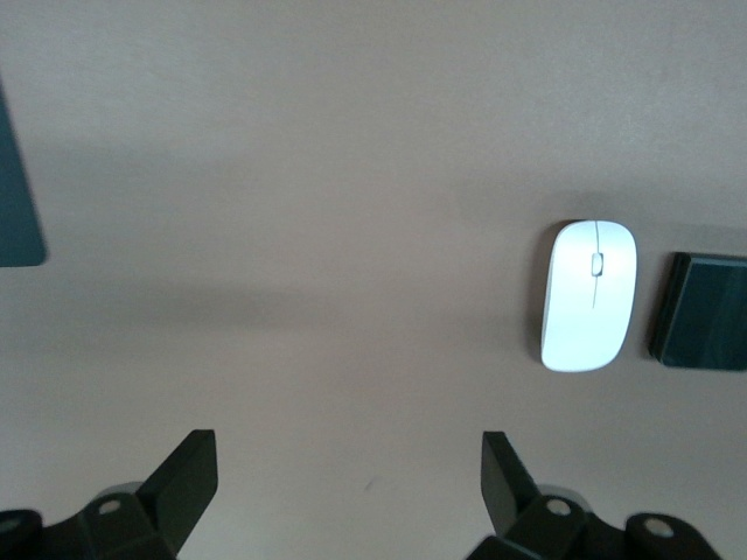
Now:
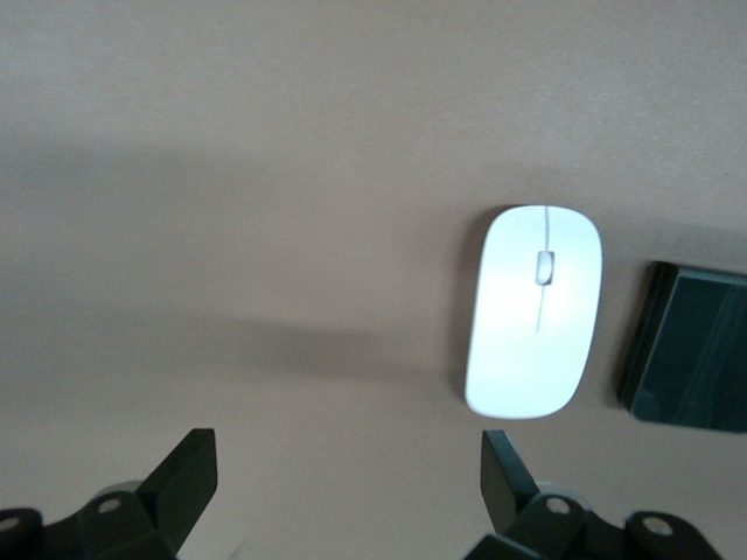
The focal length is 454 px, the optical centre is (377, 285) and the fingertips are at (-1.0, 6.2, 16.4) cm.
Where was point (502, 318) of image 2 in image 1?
[568, 301]
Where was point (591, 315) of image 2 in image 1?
[630, 296]
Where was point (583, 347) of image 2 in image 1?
[625, 318]
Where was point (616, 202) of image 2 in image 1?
[645, 212]
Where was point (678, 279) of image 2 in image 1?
[691, 265]
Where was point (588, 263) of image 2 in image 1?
[627, 259]
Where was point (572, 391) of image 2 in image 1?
[617, 351]
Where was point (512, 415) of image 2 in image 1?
[574, 369]
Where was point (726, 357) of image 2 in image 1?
[730, 318]
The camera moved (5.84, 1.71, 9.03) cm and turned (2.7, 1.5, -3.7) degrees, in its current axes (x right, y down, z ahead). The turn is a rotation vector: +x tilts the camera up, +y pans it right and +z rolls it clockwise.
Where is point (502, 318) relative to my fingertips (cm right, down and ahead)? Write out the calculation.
Match in image 1: (568, 301)
Lens distortion: small
Corrected for the turn = (568, 301) rotated by (-2.7, -1.5, 3.7) degrees = (553, 334)
Parallax in x = 553 - 502 = 51 px
Pixels from centre = 553 - 377 = 176 px
Depth = (focal length × move right - pixels from centre × move ahead) / parallax = (454 × 5.84 - 176 × 9.03) / 51 = (2651.36 - 1589.28) / 51 = 1062.08 / 51 = 20.8 cm
Right of the camera = (x - centre x) × depth / focal length = (502 - 377) × 20.8 / 454 = 5.7 cm
Down from the camera = (y - centre y) × depth / focal length = (318 - 285) × 20.8 / 454 = 1.5 cm
Offset = (right, down, depth) - fingertips = (5.7, 1.5, 20.8) - (-1.0, 6.2, 16.4) = (6.7, -4.7, 4.4) cm
Would closing now pinch that exact spot? no
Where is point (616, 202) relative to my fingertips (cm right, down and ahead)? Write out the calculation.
Match in image 1: (645, 212)
Lens distortion: small
Corrected for the turn = (645, 212) rotated by (-2.7, -1.5, 3.7) degrees = (631, 251)
Parallax in y = 251 - 202 = 49 px
Pixels from centre = 251 - 285 = -34 px
Depth = (focal length × move down - pixels from centre × move ahead) / parallax = (454 × 1.71 - (-34) × 9.03) / 49 = (776.34 - (-307.02)) / 49 = 1083.36 / 49 = 22.1 cm
Right of the camera = (x - centre x) × depth / focal length = (616 - 377) × 22.1 / 454 = 11.6 cm
Down from the camera = (y - centre y) × depth / focal length = (202 - 285) × 22.1 / 454 = -4.0 cm
Offset = (right, down, depth) - fingertips = (11.6, -4.0, 22.1) - (-1.0, 6.2, 16.4) = (12.6, -10.2, 5.7) cm
Would closing now pinch that exact spot? no
